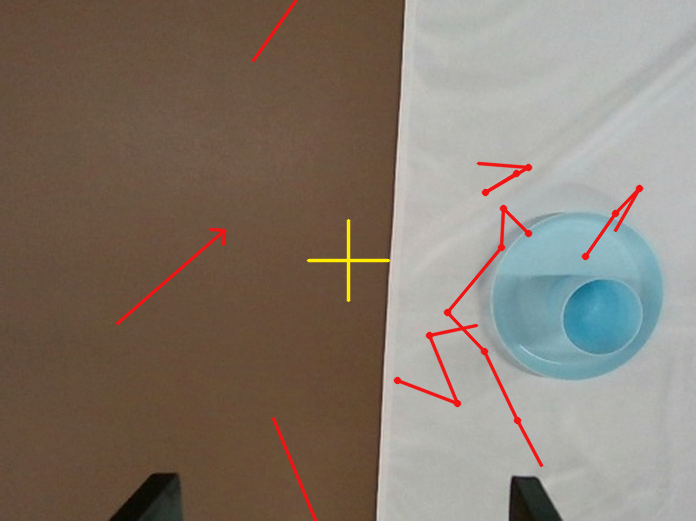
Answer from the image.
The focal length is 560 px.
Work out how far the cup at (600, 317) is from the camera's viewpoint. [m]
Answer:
0.558
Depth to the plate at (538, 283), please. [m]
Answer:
0.594
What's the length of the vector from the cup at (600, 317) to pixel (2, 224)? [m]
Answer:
0.654
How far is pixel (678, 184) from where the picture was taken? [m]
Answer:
0.576
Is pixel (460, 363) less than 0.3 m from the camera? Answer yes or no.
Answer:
No
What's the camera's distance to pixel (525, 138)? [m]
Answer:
0.583
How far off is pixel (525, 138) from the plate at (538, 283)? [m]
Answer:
0.155
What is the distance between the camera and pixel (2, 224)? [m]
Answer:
0.637
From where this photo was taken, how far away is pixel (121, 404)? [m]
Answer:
0.652
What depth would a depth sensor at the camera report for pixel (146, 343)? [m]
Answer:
0.641
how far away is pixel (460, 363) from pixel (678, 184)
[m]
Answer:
0.301
